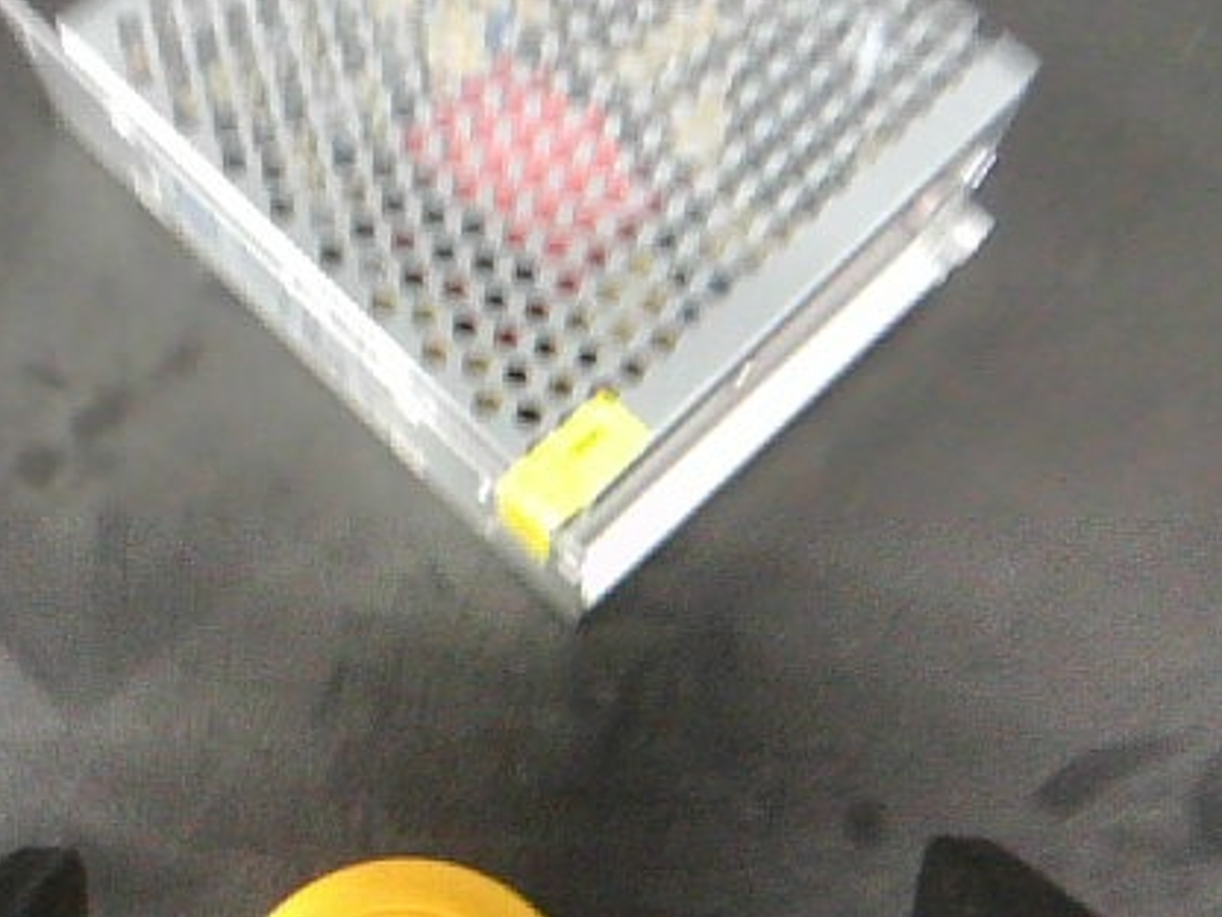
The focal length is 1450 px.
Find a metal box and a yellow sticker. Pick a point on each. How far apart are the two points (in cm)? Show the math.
Metal box: at (577, 195), depth: about 21.2 cm
Yellow sticker: at (556, 480), depth: about 19.9 cm
Offset across the image: about 4.3 cm
Depth offset = 21.2 - 19.9 = 1.3 cm
Total distance = sqrt(offset across the image^2 + depth offset^2) = sqrt(4.3^2 + 1.3^2) = 4.5 cm
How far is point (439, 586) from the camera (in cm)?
23.6
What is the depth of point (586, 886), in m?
0.222
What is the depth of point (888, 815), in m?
0.224
